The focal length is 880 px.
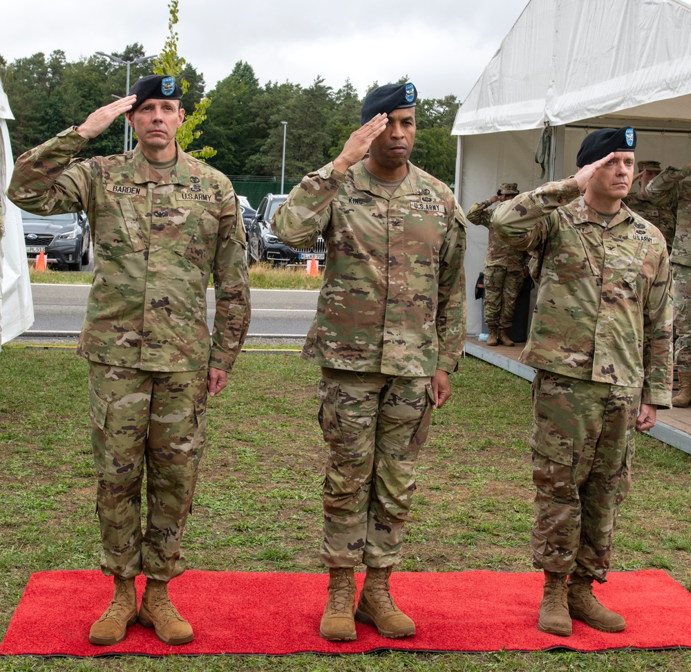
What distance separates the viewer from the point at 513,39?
360 inches

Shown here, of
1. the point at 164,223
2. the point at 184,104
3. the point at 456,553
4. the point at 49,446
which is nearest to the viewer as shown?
the point at 164,223

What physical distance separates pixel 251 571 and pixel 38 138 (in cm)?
6610

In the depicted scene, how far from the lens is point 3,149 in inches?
329

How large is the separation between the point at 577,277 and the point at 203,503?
2.71m

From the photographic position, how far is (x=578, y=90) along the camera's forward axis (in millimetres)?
7520

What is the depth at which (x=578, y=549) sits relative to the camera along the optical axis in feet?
12.6

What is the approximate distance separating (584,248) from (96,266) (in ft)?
6.73

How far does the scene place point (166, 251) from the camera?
354cm

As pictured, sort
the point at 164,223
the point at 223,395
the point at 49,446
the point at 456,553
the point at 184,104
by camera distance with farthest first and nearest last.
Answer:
1. the point at 184,104
2. the point at 223,395
3. the point at 49,446
4. the point at 456,553
5. the point at 164,223

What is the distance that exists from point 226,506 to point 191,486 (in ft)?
5.59

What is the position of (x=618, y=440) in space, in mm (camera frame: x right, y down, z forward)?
(1157, 443, 3721)

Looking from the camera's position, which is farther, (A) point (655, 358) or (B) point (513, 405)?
(B) point (513, 405)

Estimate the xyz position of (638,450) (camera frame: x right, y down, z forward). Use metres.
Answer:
(2.28, 0.89, 6.83)

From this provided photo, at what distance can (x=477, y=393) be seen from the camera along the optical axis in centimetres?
889

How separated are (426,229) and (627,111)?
6.55m

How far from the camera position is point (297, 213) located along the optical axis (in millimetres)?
3439

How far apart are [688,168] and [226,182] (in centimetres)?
575

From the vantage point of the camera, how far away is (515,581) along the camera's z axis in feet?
14.2

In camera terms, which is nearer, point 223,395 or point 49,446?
point 49,446

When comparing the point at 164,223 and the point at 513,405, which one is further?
the point at 513,405

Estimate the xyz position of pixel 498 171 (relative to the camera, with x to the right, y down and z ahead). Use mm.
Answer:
(1902, -2048, 10922)

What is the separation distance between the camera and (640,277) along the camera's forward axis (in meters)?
3.80
